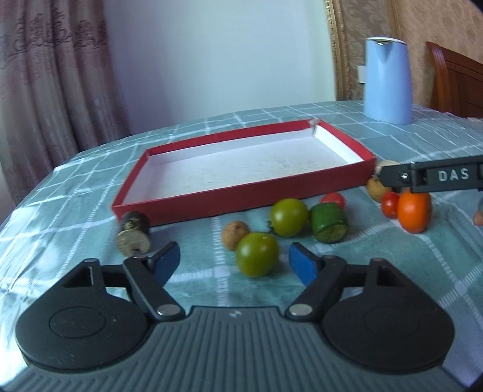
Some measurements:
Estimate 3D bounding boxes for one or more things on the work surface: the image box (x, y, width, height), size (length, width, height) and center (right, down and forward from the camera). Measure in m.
1. green round fruit: [235, 232, 44, 46], [0.031, 0.022, 0.029], [0.012, 0.047, 0.161] m

